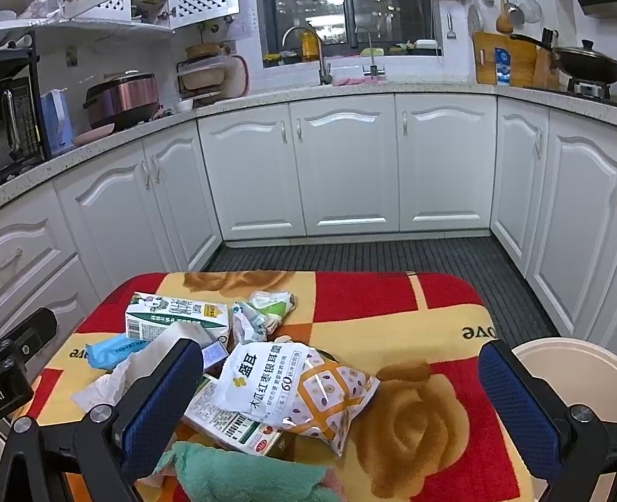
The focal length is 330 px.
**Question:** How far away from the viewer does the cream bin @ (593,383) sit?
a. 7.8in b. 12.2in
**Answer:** b

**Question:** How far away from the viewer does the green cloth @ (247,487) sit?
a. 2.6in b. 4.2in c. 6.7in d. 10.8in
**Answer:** c

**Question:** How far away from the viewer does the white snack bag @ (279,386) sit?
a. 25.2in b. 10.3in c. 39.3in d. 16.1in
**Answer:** b

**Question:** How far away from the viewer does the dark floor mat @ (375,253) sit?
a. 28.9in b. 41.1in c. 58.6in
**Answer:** c

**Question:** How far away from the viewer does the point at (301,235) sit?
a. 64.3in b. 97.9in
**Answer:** a

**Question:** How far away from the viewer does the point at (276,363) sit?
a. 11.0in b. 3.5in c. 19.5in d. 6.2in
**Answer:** a

